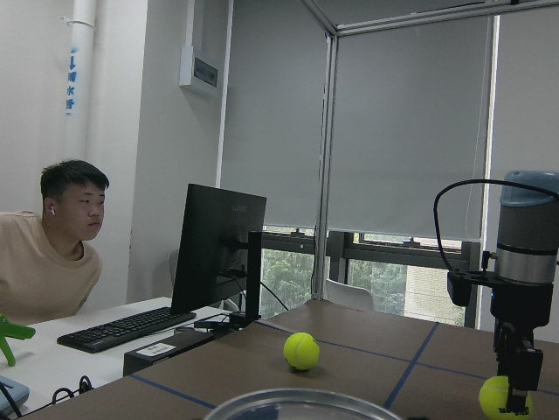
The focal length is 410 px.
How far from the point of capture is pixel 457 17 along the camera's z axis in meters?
1.15

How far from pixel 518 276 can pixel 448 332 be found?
608 mm

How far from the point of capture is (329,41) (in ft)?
4.47

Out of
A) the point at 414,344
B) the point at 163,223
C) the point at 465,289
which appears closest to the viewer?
the point at 465,289

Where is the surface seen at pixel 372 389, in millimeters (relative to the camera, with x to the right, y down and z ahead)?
(161, 308, 701)

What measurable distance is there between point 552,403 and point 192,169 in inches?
89.16

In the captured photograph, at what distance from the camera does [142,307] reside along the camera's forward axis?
4.918ft

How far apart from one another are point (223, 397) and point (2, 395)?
0.42 meters

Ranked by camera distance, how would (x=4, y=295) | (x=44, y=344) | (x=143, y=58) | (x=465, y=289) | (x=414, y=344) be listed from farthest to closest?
(x=143, y=58)
(x=4, y=295)
(x=44, y=344)
(x=414, y=344)
(x=465, y=289)

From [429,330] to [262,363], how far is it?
0.54 metres

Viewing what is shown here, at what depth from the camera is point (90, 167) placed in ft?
4.21

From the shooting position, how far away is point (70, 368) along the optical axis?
92.7cm

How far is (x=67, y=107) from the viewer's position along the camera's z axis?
2.22 meters

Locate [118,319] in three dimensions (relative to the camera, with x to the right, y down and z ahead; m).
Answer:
(-0.532, 0.356, 1.337)

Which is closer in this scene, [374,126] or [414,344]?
[414,344]

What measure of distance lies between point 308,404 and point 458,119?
2131 millimetres

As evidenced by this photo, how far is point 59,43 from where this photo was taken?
2412mm

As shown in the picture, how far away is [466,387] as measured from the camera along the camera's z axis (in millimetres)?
737

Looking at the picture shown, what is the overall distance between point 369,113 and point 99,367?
210.7cm

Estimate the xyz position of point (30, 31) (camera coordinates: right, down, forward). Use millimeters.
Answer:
(-1412, -1022, 2281)

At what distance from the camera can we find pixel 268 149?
2864 millimetres

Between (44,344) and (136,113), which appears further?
(136,113)

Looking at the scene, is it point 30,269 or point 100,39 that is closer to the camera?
point 30,269
